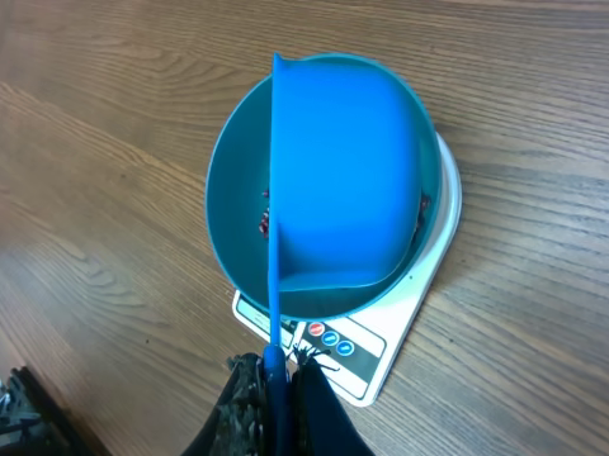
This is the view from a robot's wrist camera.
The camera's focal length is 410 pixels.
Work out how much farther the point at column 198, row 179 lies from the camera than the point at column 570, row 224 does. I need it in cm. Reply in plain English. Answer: About 17.4 centimetres further away.
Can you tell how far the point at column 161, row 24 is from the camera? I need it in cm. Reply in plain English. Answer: About 50.6 centimetres from the camera.
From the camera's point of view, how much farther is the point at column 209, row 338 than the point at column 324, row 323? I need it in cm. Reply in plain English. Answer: The point at column 209, row 338 is 8.4 centimetres farther back.
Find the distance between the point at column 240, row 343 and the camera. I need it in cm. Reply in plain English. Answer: Close to 39.9 centimetres.
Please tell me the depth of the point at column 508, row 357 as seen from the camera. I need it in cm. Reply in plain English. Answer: Maybe 28.4 centimetres.
